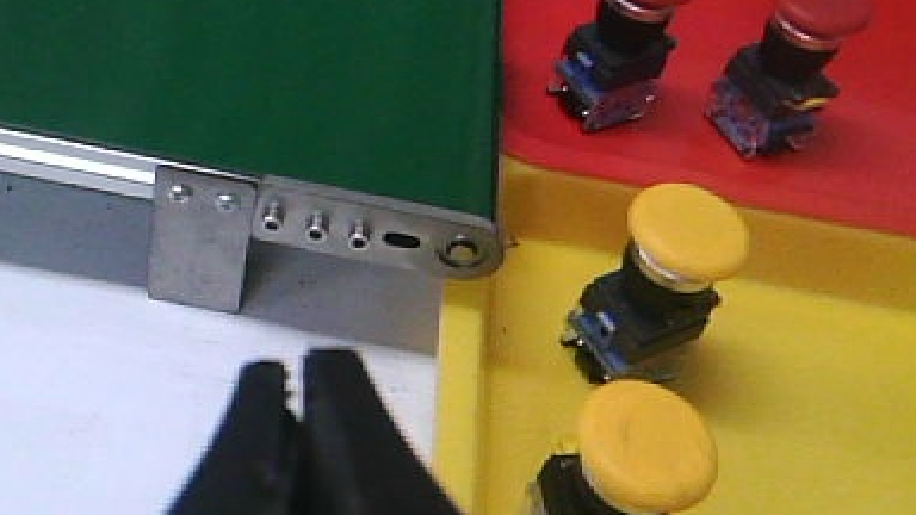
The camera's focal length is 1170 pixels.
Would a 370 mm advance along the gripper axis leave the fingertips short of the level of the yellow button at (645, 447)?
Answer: no
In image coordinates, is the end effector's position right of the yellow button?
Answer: no
